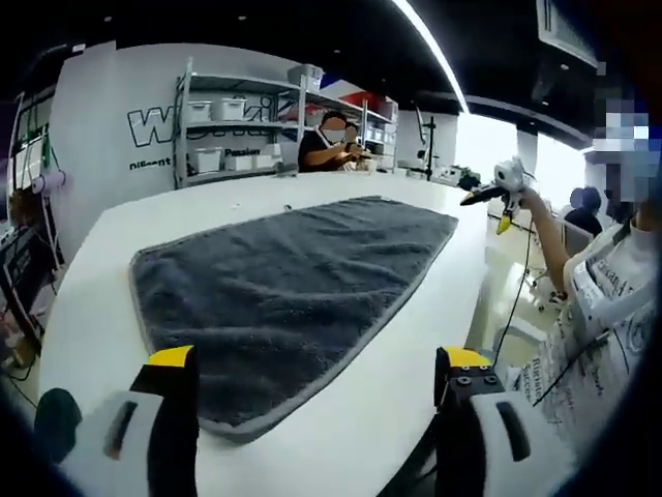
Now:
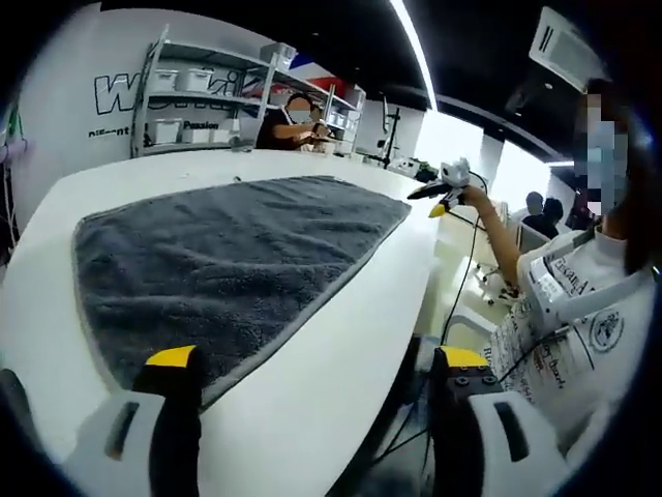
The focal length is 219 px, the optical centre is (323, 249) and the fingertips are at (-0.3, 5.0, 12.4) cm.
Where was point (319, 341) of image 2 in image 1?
[377, 363]
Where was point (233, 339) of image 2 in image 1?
[300, 365]
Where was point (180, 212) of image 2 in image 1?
[237, 245]
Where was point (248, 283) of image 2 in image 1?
[312, 313]
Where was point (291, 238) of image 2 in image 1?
[347, 266]
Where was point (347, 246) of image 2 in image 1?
[401, 270]
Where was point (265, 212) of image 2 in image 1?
[320, 241]
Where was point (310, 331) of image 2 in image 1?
[370, 355]
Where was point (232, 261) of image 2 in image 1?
[294, 292]
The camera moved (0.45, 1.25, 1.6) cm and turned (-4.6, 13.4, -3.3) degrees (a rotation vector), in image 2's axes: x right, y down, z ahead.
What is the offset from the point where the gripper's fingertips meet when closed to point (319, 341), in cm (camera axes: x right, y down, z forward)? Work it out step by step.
Same point in image 1: (377, 363)
Lens distortion: too large to triangulate
Estimated depth ~ 15.1 cm
Right of the camera ~ -0.3 cm
Down from the camera ~ 6.7 cm
From the fingertips = (right, down, depth) - fingertips = (-0.3, 6.7, 15.1) - (-0.3, 5.0, 12.4) = (0.0, 1.7, 2.7) cm
Would closing now pinch that exact spot? no
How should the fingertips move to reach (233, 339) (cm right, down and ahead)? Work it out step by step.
Same point in image 1: (300, 365)
Lens distortion: too large to triangulate
Estimated depth ~ 12.8 cm
Right of the camera ~ -6.0 cm
Down from the camera ~ 6.0 cm
From the fingertips = (right, down, depth) - fingertips = (-6.0, 6.0, 12.8) - (-0.3, 5.0, 12.4) = (-5.7, 1.0, 0.4) cm
Would closing now pinch that exact spot? no
